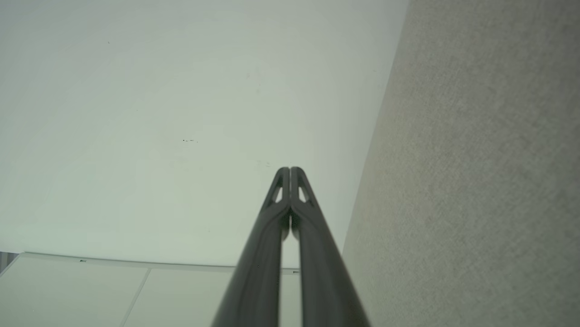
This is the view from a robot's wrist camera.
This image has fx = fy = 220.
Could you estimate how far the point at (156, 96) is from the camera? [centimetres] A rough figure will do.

The camera sees the point at (156, 96) at a depth of 59 centimetres.

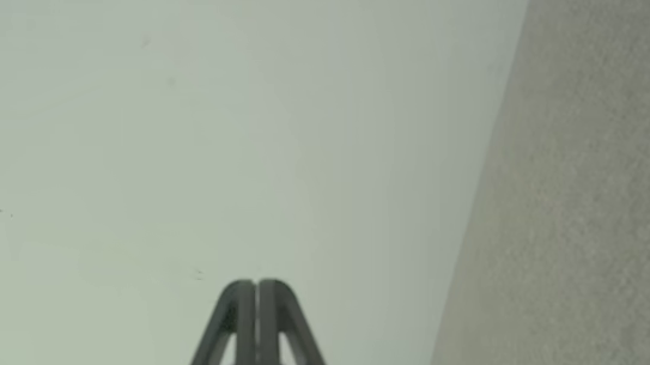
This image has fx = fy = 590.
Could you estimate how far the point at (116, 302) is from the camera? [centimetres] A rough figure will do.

The camera sees the point at (116, 302) at a depth of 68 centimetres.

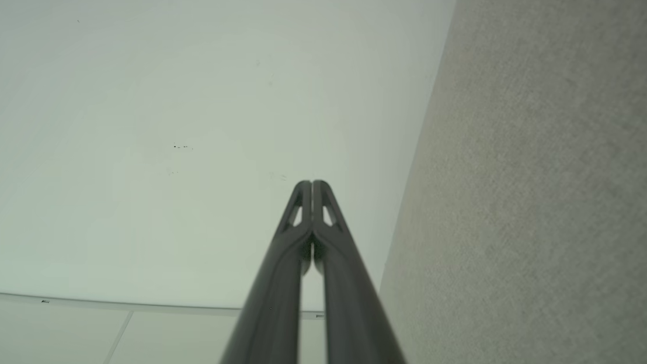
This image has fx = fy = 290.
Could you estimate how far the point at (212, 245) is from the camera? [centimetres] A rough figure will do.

The camera sees the point at (212, 245) at a depth of 82 centimetres.

